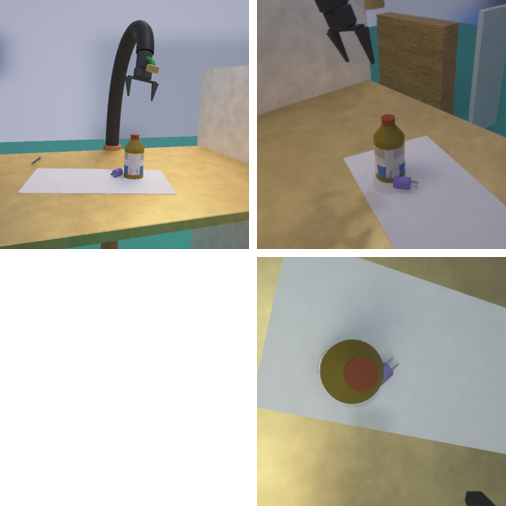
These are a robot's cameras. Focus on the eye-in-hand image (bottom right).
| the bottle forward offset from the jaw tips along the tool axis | 12.9 cm. |
